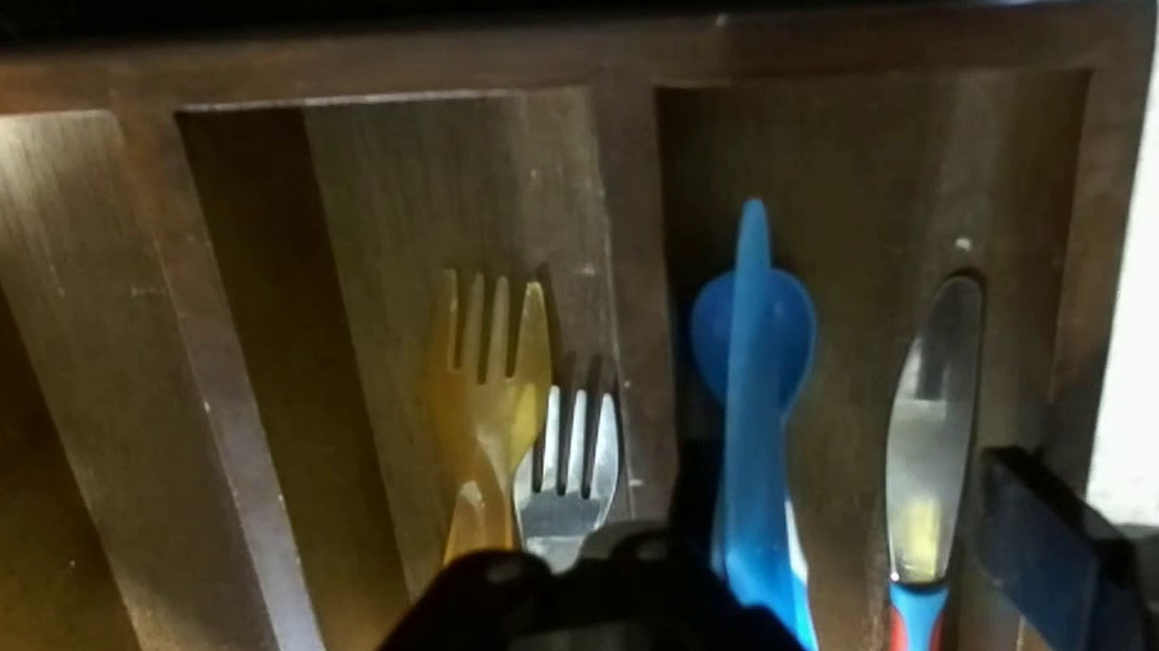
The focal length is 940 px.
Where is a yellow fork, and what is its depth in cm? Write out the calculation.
Location: (484, 385)
Edges: (432, 415), (540, 427)
Size in the image = √((540 − 432)² + (427 − 415)²) = 109 px
Real size ≈ 2.4 cm
Distance from the camera = focal length × real size ÷ size in the image = 940 × 2.4 ÷ 109 = 20.7 cm
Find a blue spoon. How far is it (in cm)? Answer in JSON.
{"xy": [751, 308], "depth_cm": 17.3}
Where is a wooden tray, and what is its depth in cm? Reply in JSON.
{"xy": [172, 216], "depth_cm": 14.5}
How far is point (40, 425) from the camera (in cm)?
20.4
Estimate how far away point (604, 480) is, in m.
0.201
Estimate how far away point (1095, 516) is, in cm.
14.0
